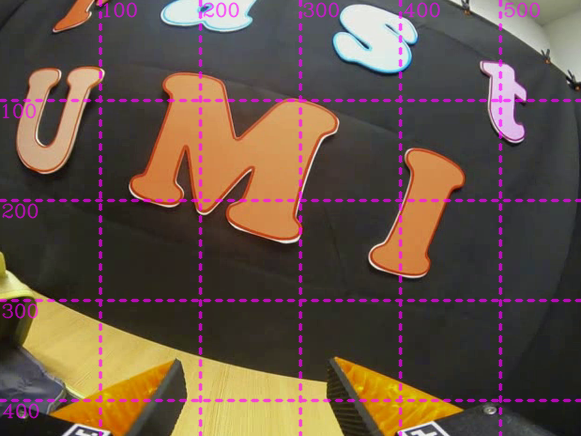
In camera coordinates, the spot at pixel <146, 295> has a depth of 59.4 centimeters.
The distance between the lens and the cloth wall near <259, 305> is 60.6 centimeters.
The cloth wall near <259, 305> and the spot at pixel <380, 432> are 55.6 centimeters apart.
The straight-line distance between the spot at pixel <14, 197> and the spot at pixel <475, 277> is 119.4 centimeters.
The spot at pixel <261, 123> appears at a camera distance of 54.9 centimeters.
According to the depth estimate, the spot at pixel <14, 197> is 53.0 centimeters from the camera.
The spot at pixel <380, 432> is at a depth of 7.4 centimeters.
